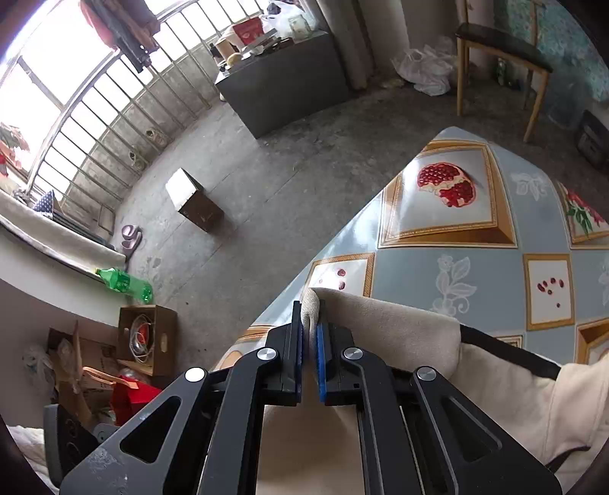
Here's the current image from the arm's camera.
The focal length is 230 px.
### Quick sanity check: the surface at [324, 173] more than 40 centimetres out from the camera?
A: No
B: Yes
B

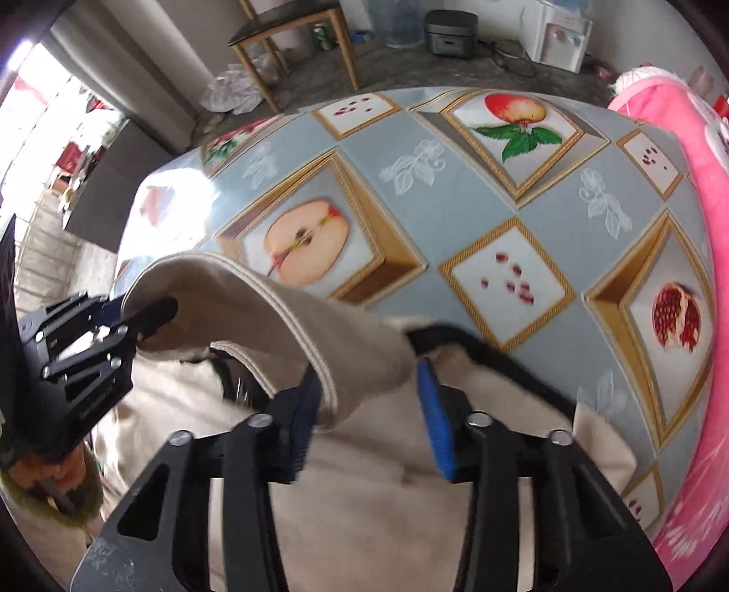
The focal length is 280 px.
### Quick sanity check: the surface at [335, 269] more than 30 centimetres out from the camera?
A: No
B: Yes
A

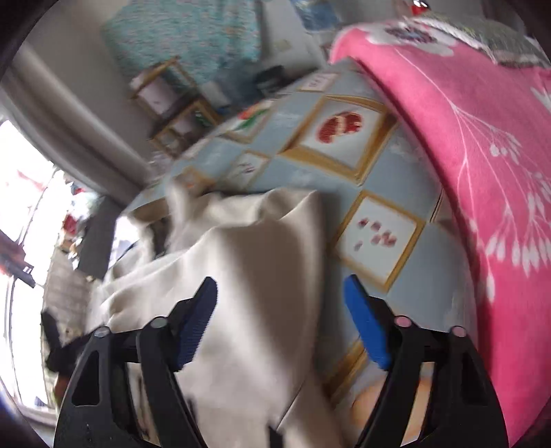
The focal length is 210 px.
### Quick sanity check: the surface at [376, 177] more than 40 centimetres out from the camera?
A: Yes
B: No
B

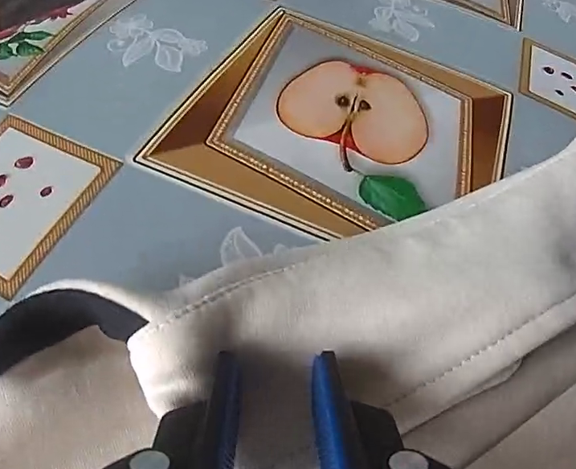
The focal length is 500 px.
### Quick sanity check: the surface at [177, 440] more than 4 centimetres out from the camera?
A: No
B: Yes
B

